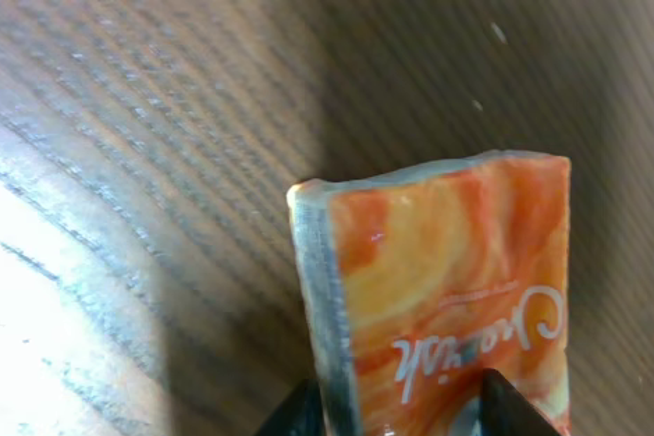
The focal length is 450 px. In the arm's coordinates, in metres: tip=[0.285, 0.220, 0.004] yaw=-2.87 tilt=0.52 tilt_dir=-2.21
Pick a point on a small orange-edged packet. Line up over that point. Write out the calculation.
Small orange-edged packet: at (432, 241)
Going straight down, the gripper lands at: (388, 414)
Error right in the picture ~ 0.003 m
Error up in the picture ~ 0.038 m
Picture right, in the arm's axes = (cos(yaw), sin(yaw)) = (cos(-2.87), sin(-2.87)) = (-0.963, -0.268)
Picture up, in the arm's axes = (-sin(yaw), cos(yaw)) = (0.268, -0.963)
Move = error right * picture right + error up * picture up = 0.003 * (-0.963, -0.268) + 0.038 * (0.268, -0.963) = (0.007, -0.037) m
Target = tip + move = (0.285, 0.220) + (0.007, -0.037) = (0.292, 0.183) m
Distance to move = sqrt(0.007**2 + (-0.037)**2) = 0.038 m
Already lined up (within 0.02 m)? 0.038 >= 0.02, so no
